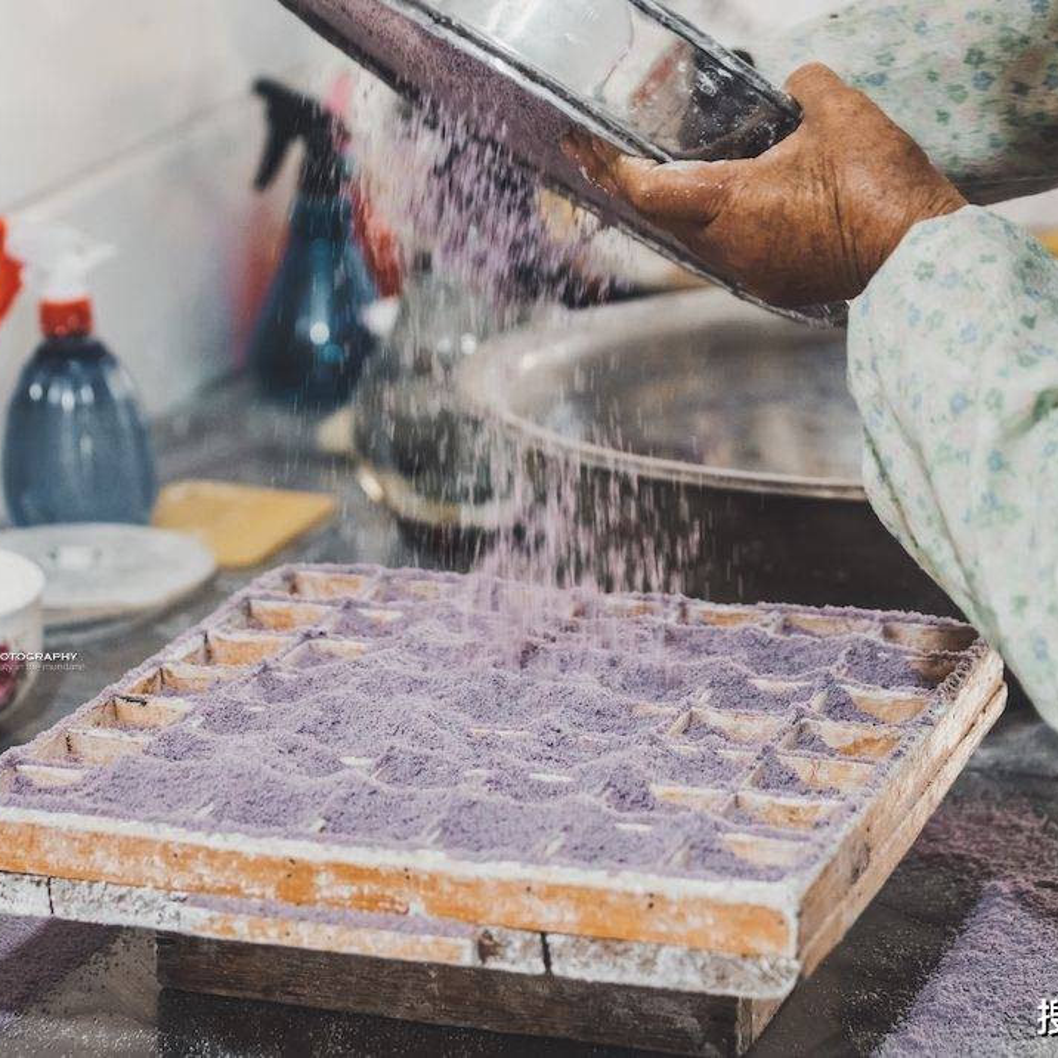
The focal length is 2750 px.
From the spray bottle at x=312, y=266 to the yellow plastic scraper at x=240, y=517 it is 0.30 m.
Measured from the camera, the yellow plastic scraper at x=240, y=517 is 1.81 m away.
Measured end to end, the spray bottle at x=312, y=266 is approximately 0.24 m.
